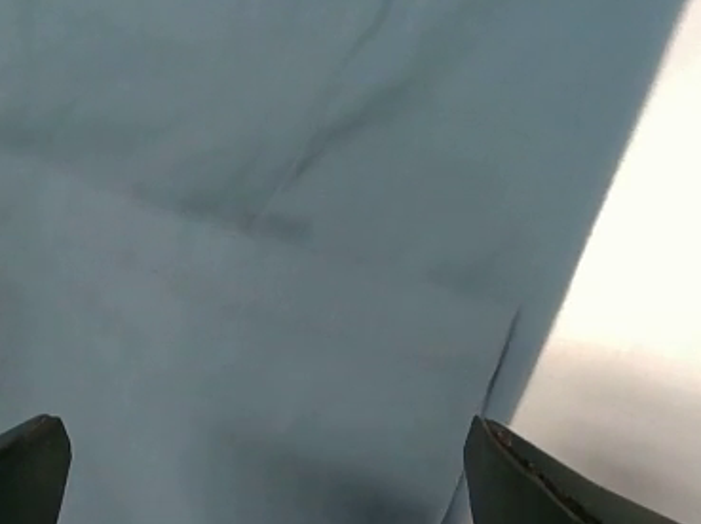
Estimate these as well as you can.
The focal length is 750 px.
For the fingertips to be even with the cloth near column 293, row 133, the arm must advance 0.152 m.
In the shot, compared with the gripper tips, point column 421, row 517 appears lower.
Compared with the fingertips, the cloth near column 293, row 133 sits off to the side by 0.004 m right.
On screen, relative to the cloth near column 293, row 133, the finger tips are lower.
